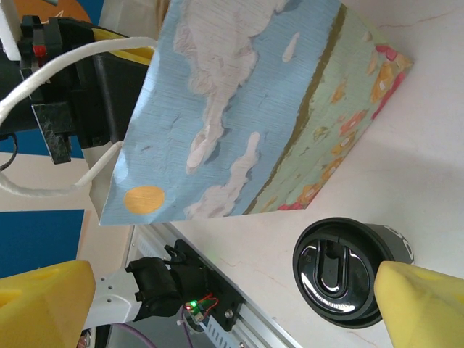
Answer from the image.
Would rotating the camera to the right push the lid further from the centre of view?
no
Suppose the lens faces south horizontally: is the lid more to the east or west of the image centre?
west
